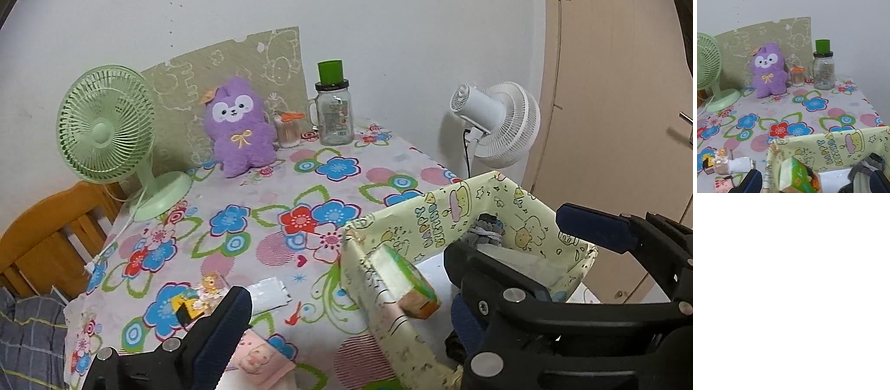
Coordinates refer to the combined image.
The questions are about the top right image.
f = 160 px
What's the range from the camera to the orange-and-green tissue pack seen at (802, 182)? (in inches)
About 7.7 in.
Point (728, 80) is less than 58 in from camera, true? Yes or no?
Yes.
Is the distance from the camera to the purple plush seen at (769, 69) greater than the distance to the yellow-green cartoon-print box seen at (842, 148)? Yes or no?
Yes.
Relative to point (856, 8), how far back does point (721, 75) sit? (in inches)
About 5.8 in.
How far is the purple plush seen at (769, 69) located from point (878, 126)? (in inches)
About 16.6 in.
